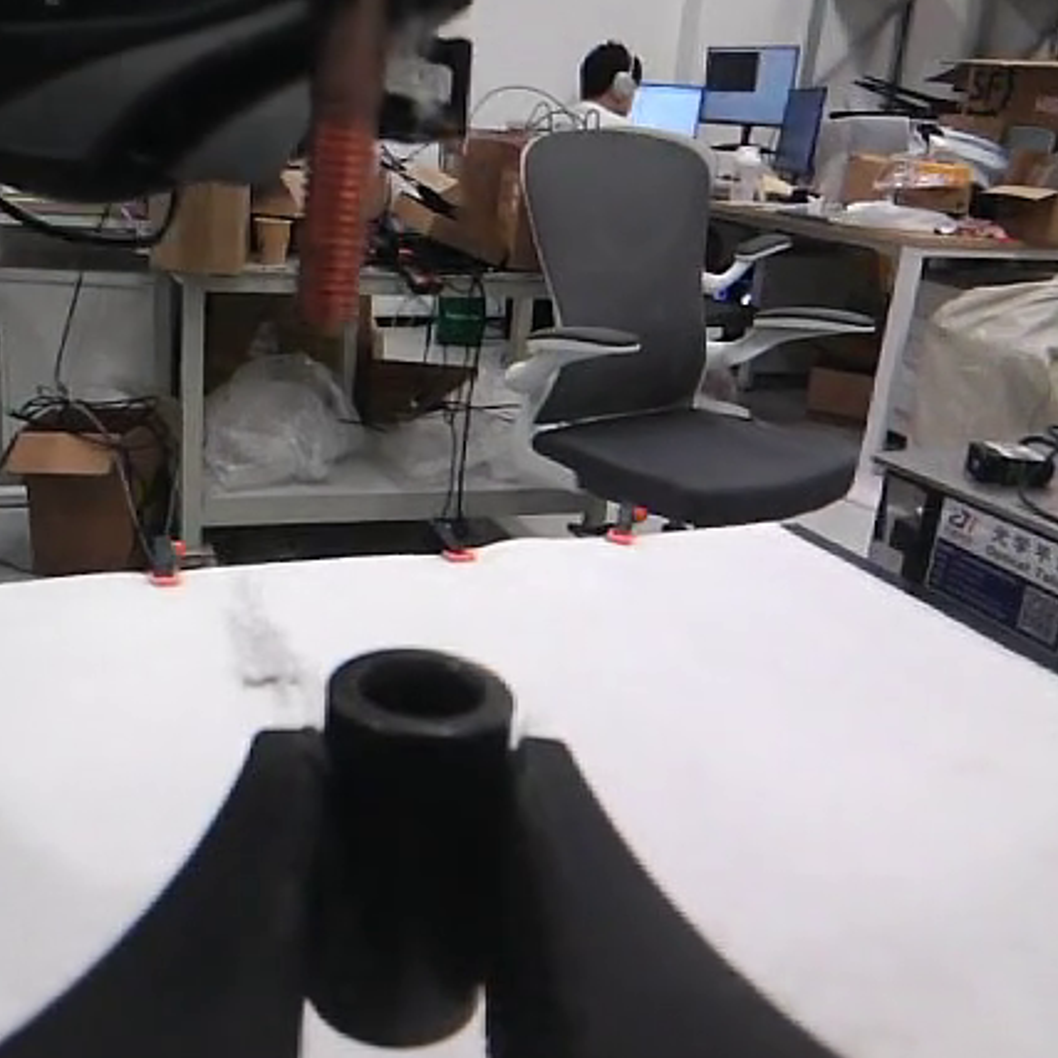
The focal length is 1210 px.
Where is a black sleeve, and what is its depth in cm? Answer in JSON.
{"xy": [415, 818], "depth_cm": 10.9}
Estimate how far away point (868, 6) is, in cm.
441.6
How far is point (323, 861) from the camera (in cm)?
11.1
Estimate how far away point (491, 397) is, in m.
2.762
